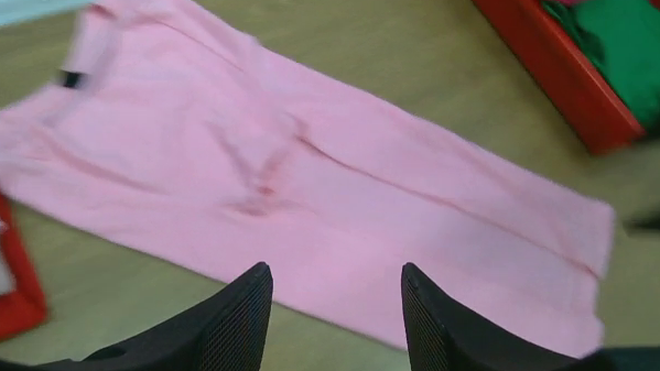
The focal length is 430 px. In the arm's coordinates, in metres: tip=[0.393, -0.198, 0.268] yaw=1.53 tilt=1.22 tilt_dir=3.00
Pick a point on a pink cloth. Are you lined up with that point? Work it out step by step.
Pink cloth: at (206, 152)
Spot straight below the gripper: (268, 329)
Error right in the image ≈ -0.070 m
Error up in the image ≈ 0.161 m
Image right, in the arm's axes = (cos(yaw), sin(yaw)) = (cos(1.53), sin(1.53)) = (0.041, 0.999)
Image up, in the arm's axes = (-sin(yaw), cos(yaw)) = (-0.999, 0.041)
Move = error right × image right + error up × image up = -0.070 × (0.041, 0.999) + 0.161 × (-0.999, 0.041) = (-0.164, -0.063) m
Goal = tip + move = (0.393, -0.198) + (-0.164, -0.063) = (0.229, -0.261) m
Distance to move = √((-0.164)² + (-0.063)²) = 0.176 m
Lined up (within 0.02 m)? 0.176 ≥ 0.02, so no
